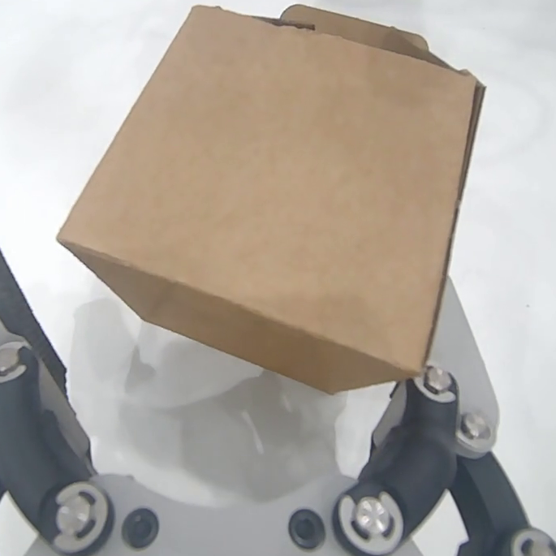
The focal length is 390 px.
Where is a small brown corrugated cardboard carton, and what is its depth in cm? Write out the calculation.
Location: (269, 208)
Opposite edges: (126, 118), (451, 244)
Apparent size = sqrt((451 - 126)^2 + (244 - 118)^2) = 349 px
True size ≈ 8.0 cm
Distance = focal length * true size / apparent size = 390 * 8.0 / 349 = 8.9 cm
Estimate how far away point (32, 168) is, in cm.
18.9
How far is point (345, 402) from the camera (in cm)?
14.5
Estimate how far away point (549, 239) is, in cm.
16.8
